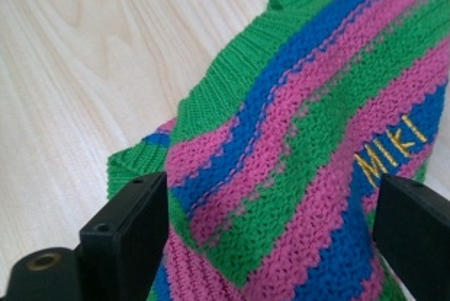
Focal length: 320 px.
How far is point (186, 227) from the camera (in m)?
0.096
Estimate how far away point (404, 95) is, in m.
0.110
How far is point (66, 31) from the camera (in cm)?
18.3
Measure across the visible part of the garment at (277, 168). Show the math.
Real span ≈ 13.2 cm
Edges: (108, 168), (426, 168)
Apparent span = 426 - 108 = 318 px
